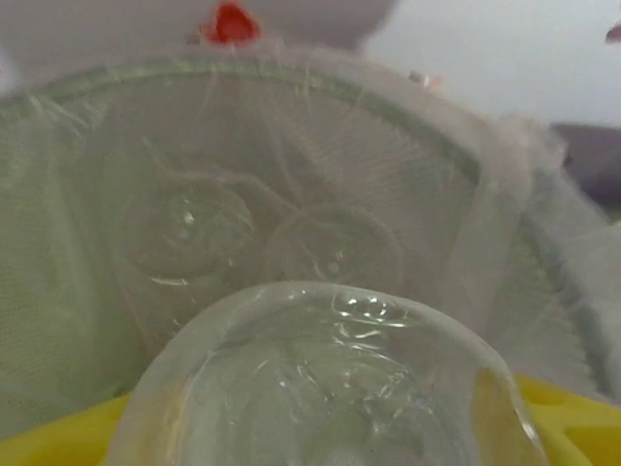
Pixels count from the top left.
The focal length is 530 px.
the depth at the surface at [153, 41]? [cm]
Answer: About 43.4 centimeters.
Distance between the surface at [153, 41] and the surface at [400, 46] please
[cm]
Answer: About 20.6 centimeters.
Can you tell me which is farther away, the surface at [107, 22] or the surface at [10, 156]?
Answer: The surface at [107, 22].
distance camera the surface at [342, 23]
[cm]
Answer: About 38.3 centimeters.
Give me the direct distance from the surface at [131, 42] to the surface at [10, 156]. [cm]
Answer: About 26.8 centimeters.
